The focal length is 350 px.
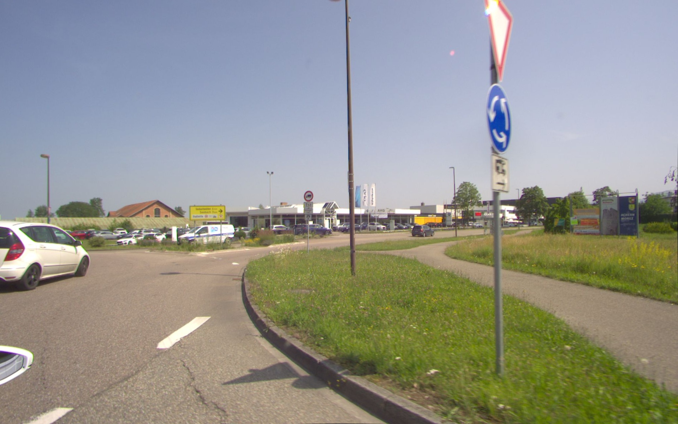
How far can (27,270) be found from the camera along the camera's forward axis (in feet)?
26.2

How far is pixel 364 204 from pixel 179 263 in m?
45.8

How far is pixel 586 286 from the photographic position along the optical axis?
860 centimetres

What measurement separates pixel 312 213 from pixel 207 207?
9.31 meters

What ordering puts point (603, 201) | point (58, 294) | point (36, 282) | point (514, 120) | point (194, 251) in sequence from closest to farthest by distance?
point (514, 120)
point (58, 294)
point (36, 282)
point (194, 251)
point (603, 201)

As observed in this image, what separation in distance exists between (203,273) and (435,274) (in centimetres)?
745

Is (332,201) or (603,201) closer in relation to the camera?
(603,201)

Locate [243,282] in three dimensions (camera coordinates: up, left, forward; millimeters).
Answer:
(-1645, 2543, 9212)

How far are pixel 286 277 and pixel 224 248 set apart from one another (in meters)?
15.7

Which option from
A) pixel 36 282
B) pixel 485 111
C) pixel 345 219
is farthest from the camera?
pixel 345 219

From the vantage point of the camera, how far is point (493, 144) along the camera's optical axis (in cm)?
288

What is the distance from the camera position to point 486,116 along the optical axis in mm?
2897

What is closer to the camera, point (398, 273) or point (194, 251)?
point (398, 273)

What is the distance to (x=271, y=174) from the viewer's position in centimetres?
5229

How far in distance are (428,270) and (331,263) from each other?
3.66m

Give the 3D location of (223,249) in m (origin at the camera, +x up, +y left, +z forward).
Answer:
(-1.99, 7.67, 22.99)

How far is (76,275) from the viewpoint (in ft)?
33.4

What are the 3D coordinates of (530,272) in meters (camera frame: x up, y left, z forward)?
(-1.66, -6.05, 10.99)

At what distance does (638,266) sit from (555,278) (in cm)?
220

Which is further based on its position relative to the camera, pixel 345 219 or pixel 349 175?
pixel 345 219

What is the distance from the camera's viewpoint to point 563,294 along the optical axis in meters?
7.81

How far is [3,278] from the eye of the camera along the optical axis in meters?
7.40

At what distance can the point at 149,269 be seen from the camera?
12.7m
